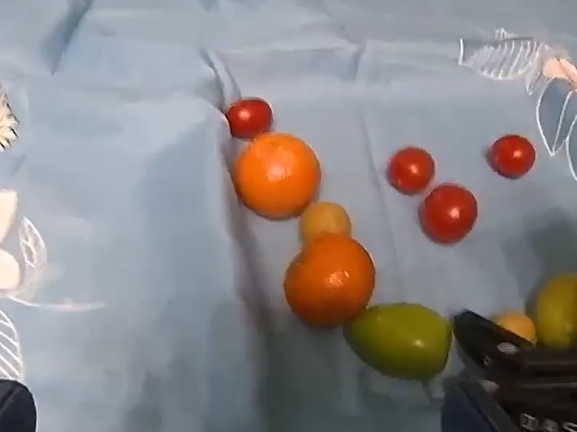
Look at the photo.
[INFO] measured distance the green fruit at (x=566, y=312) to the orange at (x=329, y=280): 4 in
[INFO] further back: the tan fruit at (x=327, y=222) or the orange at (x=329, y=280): the tan fruit
